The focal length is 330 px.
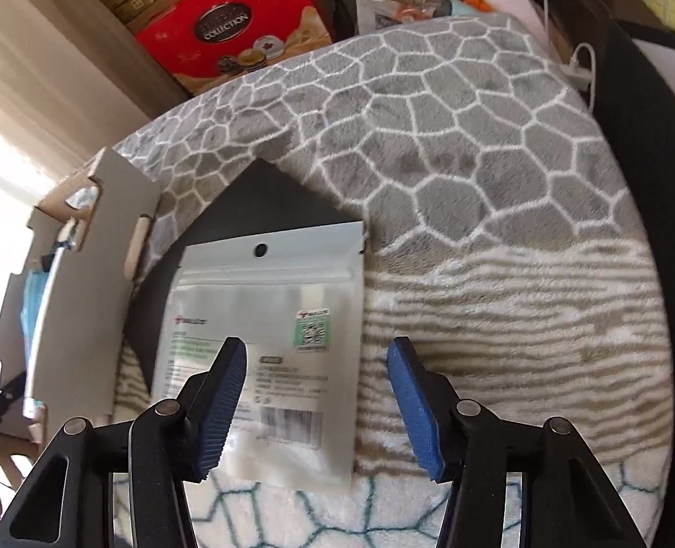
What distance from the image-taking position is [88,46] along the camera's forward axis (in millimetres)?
390

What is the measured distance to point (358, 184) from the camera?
16.2 cm

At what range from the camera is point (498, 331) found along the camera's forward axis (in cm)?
11.4

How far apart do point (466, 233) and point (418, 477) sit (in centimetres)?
10.0

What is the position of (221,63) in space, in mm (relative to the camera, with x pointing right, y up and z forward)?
(-221, 411, 517)

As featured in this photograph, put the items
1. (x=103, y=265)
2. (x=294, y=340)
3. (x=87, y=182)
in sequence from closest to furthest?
(x=294, y=340), (x=103, y=265), (x=87, y=182)

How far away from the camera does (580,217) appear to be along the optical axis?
0.377ft

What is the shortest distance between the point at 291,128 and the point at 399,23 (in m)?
0.46

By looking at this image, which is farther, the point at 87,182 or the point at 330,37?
the point at 330,37

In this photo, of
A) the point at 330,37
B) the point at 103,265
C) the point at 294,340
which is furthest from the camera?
the point at 330,37

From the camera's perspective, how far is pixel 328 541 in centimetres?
10.1

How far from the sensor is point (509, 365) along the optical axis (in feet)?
0.35

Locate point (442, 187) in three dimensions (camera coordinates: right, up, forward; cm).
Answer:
(4.9, 4.0, 14.5)

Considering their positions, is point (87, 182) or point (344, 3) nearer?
point (87, 182)

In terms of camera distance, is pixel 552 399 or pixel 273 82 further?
pixel 273 82

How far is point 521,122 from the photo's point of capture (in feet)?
0.46

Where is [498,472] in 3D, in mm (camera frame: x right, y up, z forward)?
(33, -40, 52)

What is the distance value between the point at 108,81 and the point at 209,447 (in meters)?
0.65

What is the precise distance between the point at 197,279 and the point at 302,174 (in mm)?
82

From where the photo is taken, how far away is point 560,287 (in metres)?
0.11

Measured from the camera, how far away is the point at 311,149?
0.18 meters

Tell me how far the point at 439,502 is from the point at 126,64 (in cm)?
83.3

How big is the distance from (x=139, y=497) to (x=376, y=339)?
103 mm
